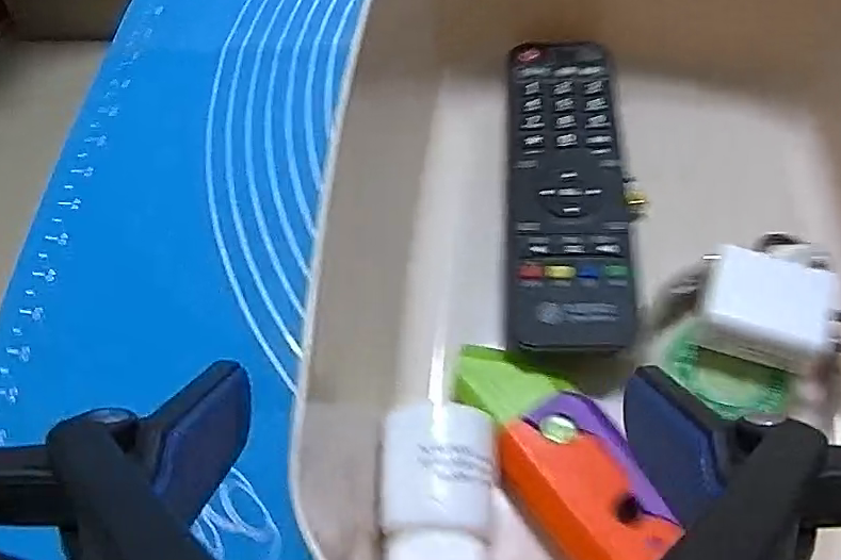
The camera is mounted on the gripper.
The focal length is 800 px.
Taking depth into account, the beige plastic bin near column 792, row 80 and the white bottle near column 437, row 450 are two hundred fifty millimetres apart.
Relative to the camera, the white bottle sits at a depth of two hundred forty-two millimetres.
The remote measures forty-seven millimetres across.
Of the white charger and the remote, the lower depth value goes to the white charger.
